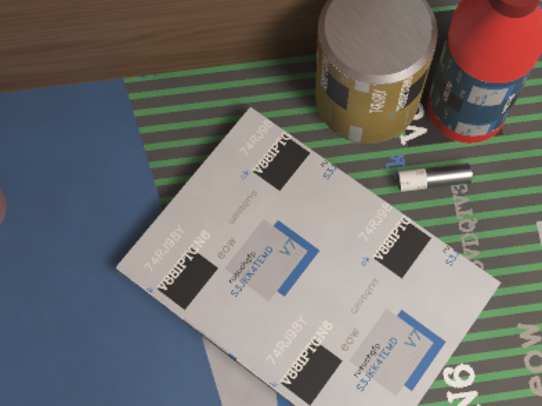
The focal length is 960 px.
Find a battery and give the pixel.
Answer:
[434,177]

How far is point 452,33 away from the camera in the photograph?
22.38 inches

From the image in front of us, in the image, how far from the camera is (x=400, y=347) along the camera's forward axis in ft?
2.029

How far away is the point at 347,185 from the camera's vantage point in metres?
0.652

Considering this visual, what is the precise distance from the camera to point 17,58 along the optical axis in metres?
0.648

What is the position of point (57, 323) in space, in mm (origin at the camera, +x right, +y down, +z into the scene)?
(-139, 79, 645)

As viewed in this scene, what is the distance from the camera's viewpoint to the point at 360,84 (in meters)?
0.581

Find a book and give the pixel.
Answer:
[310, 283]

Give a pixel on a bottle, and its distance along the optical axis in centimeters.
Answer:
(488, 54), 55.3 centimeters

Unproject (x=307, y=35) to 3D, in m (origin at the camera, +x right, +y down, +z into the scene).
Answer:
(0.026, -0.117, 0.667)

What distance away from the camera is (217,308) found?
63.0 centimetres

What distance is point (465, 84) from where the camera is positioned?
593 mm

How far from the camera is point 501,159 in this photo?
2.200 feet
